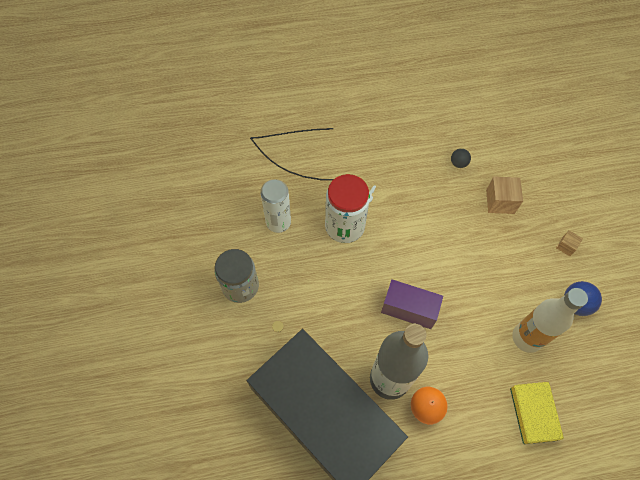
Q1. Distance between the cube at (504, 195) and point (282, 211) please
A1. 454 mm

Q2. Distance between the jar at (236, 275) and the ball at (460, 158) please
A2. 545 mm

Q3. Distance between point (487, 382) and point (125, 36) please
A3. 1160 mm

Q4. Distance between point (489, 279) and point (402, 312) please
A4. 207 mm

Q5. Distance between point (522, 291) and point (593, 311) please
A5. 131 mm

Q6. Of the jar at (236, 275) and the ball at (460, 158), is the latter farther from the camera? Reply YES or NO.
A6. YES

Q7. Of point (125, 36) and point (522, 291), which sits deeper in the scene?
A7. point (125, 36)

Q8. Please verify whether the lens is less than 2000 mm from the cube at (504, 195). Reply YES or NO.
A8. YES

